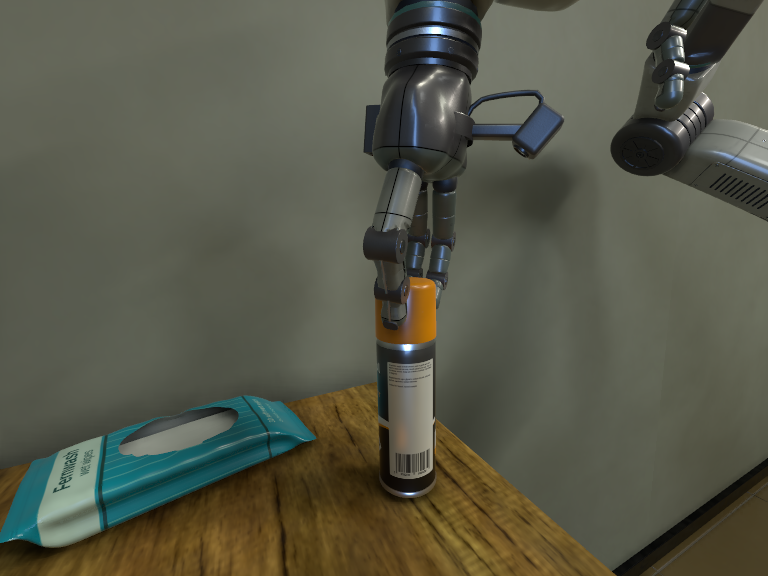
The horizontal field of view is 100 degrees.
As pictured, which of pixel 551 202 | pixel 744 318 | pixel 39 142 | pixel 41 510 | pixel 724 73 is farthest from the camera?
pixel 744 318

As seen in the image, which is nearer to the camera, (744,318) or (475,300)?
(475,300)

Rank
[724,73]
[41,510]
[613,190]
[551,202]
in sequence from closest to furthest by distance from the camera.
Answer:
[41,510] → [551,202] → [613,190] → [724,73]

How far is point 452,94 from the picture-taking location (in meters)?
0.186

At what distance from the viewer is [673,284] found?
817 mm

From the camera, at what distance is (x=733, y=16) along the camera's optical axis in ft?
1.165

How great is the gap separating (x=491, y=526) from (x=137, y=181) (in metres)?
0.454

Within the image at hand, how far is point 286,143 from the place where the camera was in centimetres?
40.0

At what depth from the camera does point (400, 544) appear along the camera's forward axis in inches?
8.47

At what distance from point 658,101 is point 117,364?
59.3 centimetres

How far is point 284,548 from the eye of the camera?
0.215 meters

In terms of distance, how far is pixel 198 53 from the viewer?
35.2 cm

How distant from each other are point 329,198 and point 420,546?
37.5cm

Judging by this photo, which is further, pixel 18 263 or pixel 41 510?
pixel 18 263

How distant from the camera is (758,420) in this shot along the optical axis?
117.5 cm

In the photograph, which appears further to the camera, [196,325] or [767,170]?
[767,170]

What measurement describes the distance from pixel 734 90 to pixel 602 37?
534mm

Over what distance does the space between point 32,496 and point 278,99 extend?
16.76 inches

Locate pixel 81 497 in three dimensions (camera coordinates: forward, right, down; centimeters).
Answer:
(22.2, -20.8, 14.4)

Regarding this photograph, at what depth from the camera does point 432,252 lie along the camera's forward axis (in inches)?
10.77

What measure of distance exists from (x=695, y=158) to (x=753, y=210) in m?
0.112

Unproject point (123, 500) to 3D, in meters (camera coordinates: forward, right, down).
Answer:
(0.238, -0.192, 0.157)

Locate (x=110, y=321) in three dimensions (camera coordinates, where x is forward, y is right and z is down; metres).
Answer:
(0.349, -0.295, 0.036)
